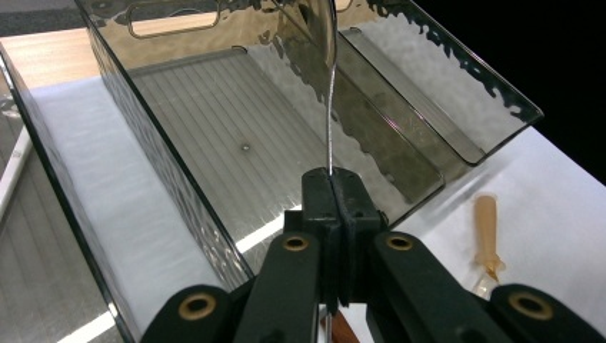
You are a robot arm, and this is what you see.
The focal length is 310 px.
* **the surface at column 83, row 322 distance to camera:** 17.8 cm
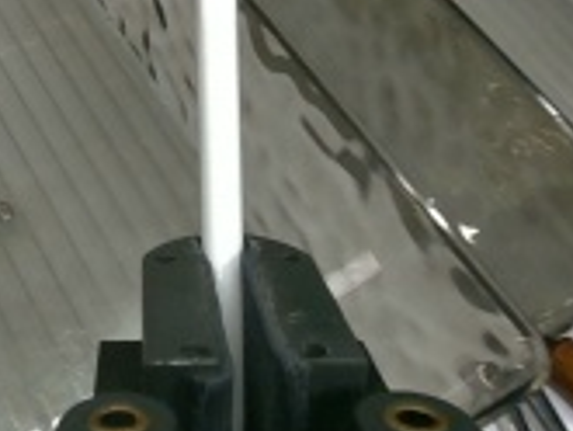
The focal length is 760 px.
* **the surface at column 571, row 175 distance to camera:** 22.0 cm
